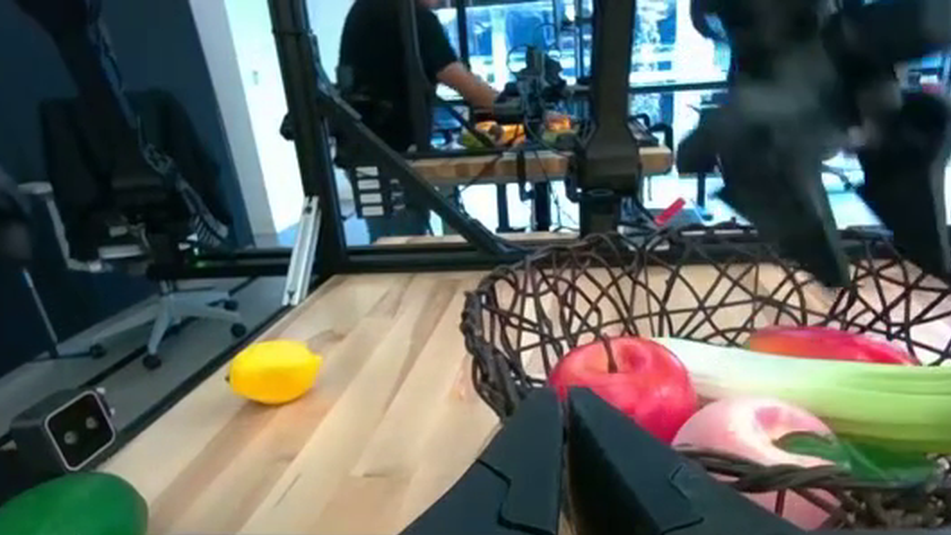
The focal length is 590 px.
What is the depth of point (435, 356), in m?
0.541
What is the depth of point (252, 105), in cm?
367.1
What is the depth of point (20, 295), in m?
2.665
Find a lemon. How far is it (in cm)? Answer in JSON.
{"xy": [275, 367], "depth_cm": 46.2}
